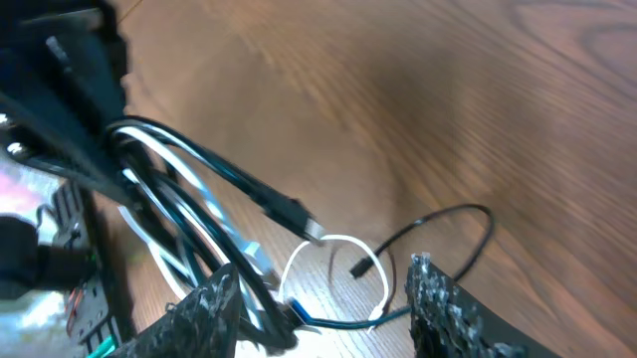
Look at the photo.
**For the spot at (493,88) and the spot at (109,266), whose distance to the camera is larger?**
The spot at (109,266)

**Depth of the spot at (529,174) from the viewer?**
0.308m

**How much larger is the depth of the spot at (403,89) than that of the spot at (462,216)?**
0.078m

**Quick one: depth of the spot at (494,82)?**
0.354m

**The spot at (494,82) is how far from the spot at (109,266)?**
0.574m

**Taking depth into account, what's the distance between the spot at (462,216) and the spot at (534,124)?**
0.118m

